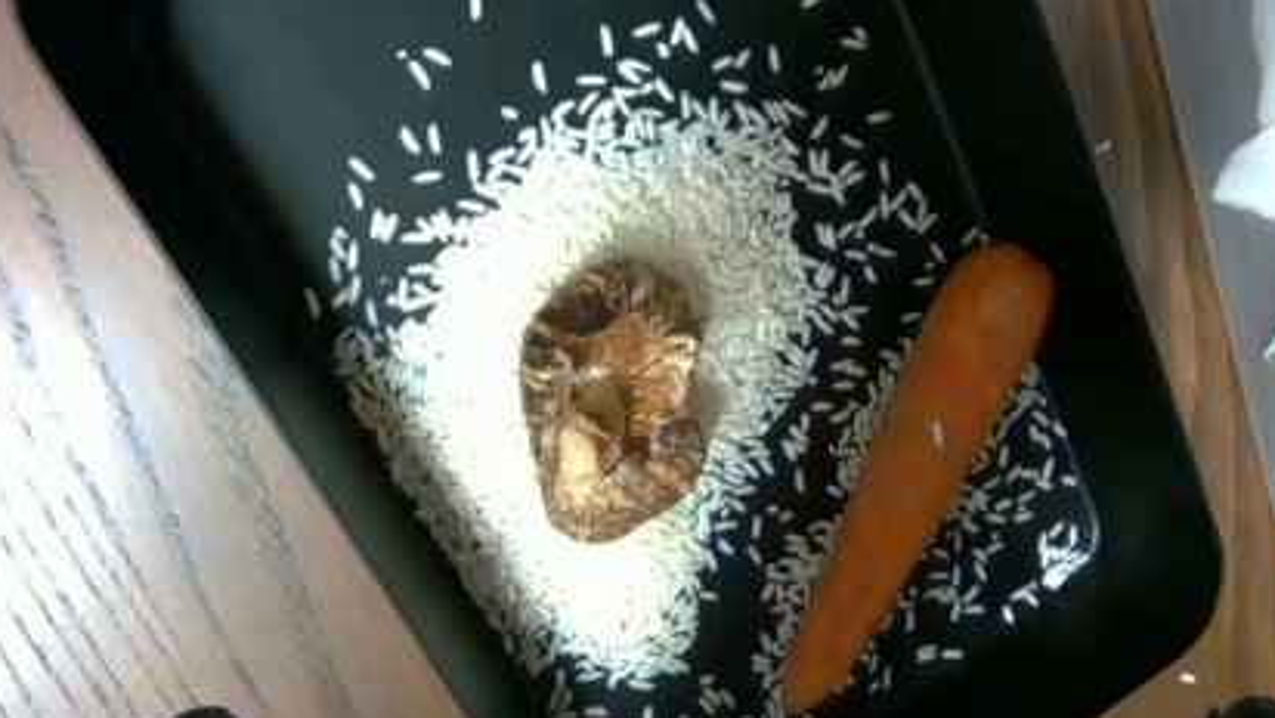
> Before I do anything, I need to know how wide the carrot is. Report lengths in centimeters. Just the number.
2.5
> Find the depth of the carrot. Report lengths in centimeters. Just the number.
25.2
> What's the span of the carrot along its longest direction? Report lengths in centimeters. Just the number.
13.6
